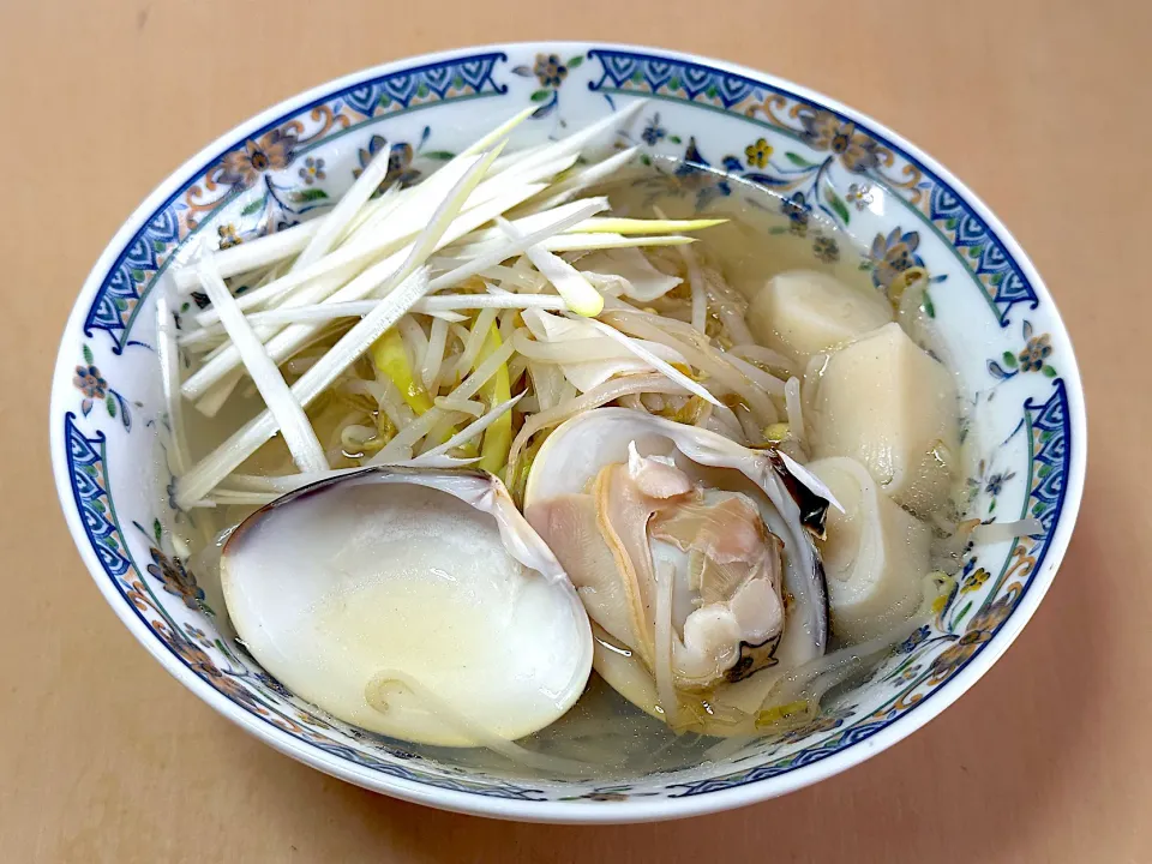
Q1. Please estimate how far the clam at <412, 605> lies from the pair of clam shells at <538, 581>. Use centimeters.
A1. My estimate is 2.5 cm.

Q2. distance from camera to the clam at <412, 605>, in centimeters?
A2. Estimated at 21.3 cm.

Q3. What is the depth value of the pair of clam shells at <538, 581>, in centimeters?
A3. Somewhere near 21.2 cm.

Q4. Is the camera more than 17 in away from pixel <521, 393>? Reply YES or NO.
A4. NO.

